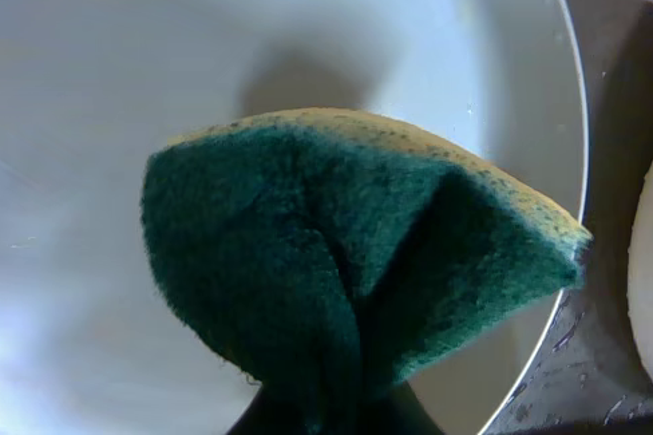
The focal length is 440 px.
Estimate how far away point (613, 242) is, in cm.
14.4
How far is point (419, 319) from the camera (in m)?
0.075
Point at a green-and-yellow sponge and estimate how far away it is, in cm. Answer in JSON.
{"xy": [352, 275], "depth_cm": 7.9}
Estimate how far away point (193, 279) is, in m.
0.076
